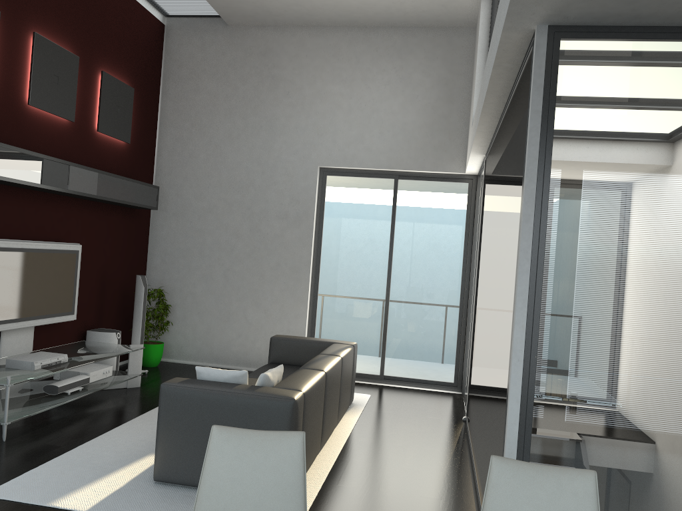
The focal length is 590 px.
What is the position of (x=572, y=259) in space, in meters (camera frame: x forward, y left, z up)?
(2.70, -1.06, -0.02)

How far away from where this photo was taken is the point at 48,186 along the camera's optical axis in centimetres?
542

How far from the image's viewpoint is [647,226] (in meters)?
2.65

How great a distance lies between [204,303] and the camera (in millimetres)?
7793

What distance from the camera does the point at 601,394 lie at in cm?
267

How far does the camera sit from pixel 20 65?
17.6ft

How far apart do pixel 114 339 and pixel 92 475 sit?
2.91 m

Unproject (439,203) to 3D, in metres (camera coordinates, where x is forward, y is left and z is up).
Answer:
(7.42, -1.24, 0.66)

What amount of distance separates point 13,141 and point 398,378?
4990mm

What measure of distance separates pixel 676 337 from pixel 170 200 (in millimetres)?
6574

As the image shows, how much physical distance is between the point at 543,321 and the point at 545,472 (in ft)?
3.32

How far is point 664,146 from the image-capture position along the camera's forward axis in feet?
8.68

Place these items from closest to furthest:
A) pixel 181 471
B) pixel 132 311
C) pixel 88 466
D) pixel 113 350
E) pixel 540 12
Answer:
1. pixel 540 12
2. pixel 181 471
3. pixel 88 466
4. pixel 113 350
5. pixel 132 311

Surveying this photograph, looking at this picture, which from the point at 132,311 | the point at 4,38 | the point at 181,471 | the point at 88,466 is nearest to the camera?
the point at 181,471

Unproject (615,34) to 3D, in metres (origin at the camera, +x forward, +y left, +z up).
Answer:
(2.68, -1.24, 1.01)

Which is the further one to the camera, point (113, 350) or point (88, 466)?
point (113, 350)

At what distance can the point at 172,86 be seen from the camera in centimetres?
792

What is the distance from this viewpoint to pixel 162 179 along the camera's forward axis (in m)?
7.92

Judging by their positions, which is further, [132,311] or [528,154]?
[132,311]

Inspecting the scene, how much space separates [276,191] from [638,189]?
17.9ft

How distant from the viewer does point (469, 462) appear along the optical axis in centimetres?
472

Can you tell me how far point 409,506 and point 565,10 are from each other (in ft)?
9.77

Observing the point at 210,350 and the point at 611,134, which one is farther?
the point at 210,350
